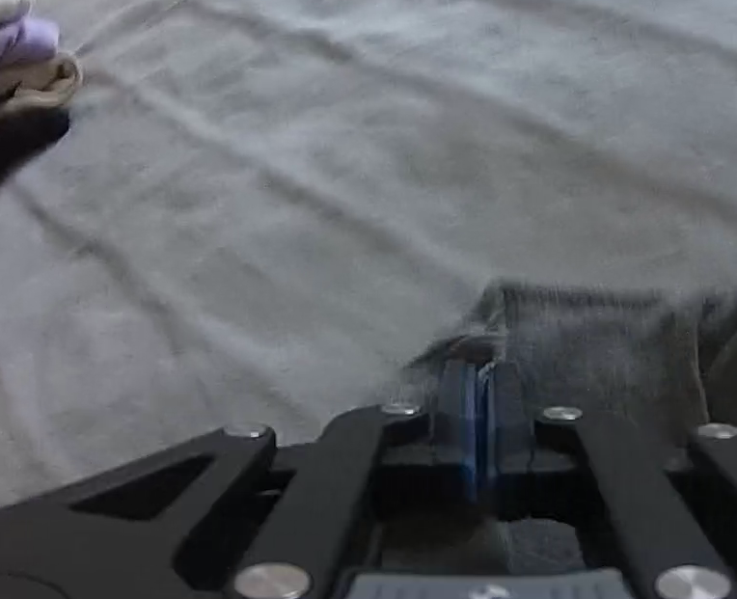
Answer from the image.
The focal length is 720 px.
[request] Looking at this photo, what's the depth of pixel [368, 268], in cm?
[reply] 20.3 centimetres.
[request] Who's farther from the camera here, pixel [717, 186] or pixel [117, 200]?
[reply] Pixel [117, 200].
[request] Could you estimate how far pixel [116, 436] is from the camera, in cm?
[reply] 19.4 centimetres.
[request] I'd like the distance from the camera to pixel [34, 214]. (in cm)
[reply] 26.4 centimetres.
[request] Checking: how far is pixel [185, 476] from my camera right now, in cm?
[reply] 8.1 centimetres.
